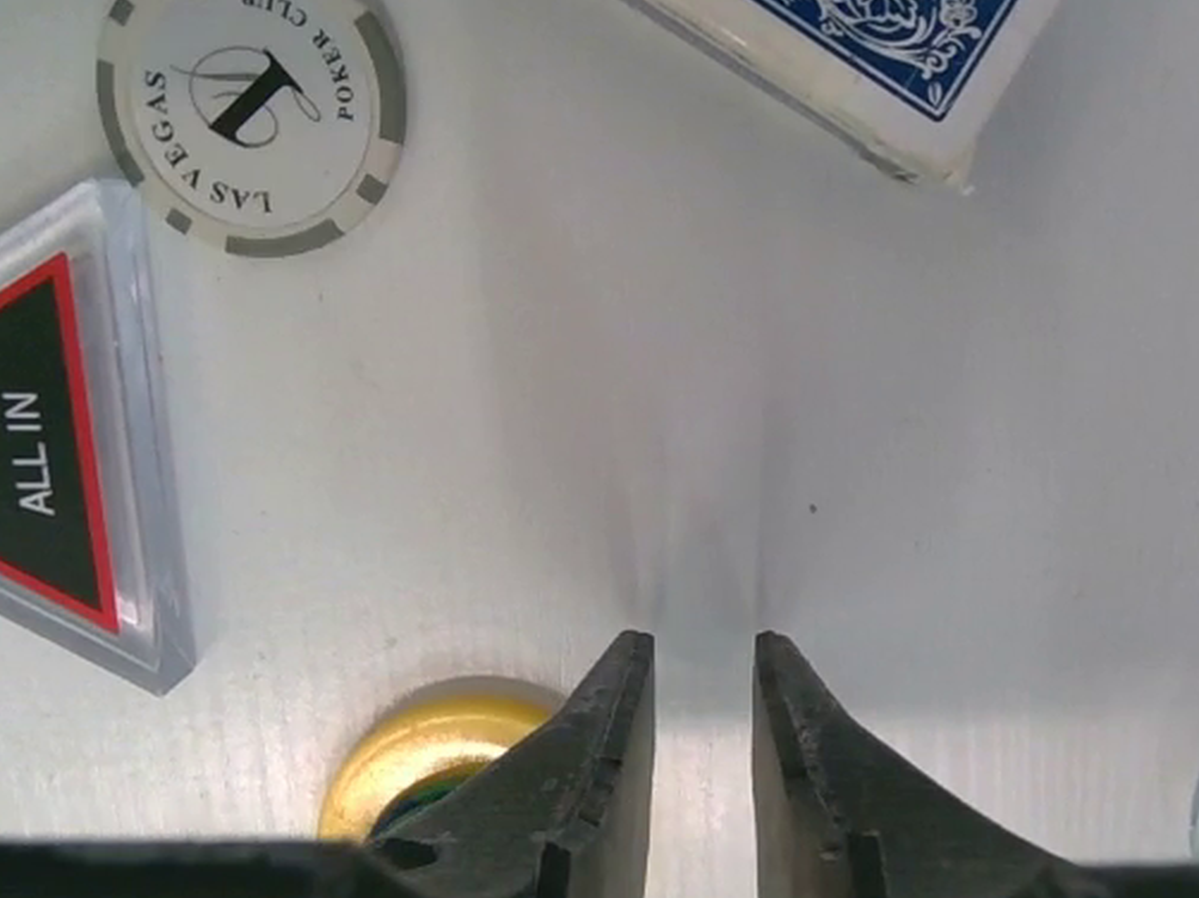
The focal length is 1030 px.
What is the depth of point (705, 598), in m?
0.16
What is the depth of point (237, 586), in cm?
15.4
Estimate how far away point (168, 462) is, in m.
0.15
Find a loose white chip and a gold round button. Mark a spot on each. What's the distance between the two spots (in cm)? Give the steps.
Loose white chip: pixel (247, 99), depth ≈ 13.5 cm
Gold round button: pixel (421, 746), depth ≈ 15.6 cm
Gap in the image plane ≈ 9.1 cm
Depth gap = 15.6 - 13.5 = 2.1 cm
Straight-line distance = sqrt(gap in the image plane^2 + depth gap^2) = sqrt(9.1^2 + 2.1^2) = 9.3 cm
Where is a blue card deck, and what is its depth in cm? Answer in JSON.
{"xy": [863, 34], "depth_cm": 11.9}
